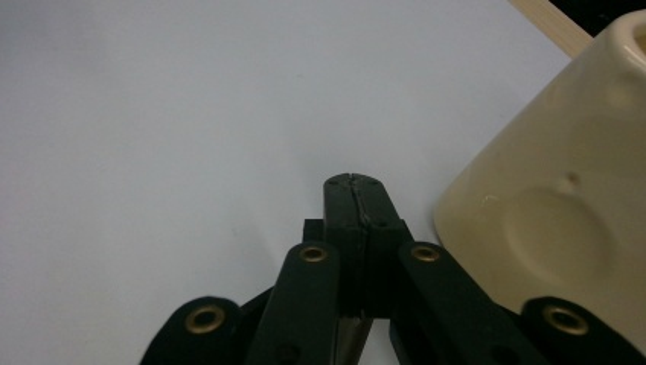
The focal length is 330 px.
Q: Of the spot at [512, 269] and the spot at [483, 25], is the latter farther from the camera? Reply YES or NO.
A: YES
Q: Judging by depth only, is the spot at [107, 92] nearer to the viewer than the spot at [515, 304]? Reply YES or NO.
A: NO
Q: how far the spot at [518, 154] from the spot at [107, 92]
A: 20.6 cm
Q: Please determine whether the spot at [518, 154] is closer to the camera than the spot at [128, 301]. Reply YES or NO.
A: YES
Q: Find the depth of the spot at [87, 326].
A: 12.7 cm
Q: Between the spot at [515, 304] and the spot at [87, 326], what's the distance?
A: 16.6 cm
